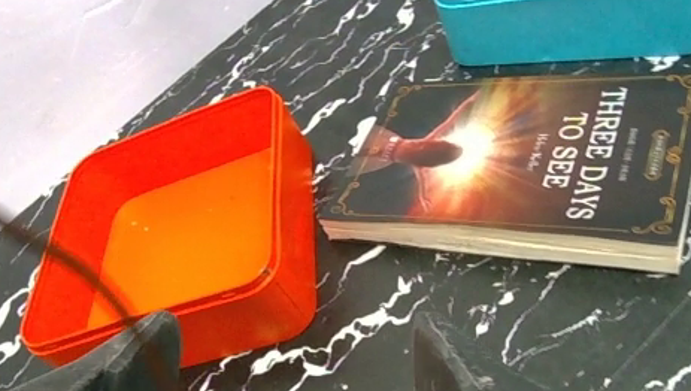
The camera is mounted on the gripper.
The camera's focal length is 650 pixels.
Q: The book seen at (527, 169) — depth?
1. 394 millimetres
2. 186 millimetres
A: 1.
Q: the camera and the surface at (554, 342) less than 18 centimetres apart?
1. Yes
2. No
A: 2.
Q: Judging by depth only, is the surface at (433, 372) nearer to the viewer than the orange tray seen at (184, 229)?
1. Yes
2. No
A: 1.
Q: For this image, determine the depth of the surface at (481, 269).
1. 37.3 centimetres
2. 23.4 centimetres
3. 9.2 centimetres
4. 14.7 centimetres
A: 1.
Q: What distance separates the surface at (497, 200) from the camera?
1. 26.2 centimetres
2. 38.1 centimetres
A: 2.
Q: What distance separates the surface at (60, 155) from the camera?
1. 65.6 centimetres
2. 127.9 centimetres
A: 1.
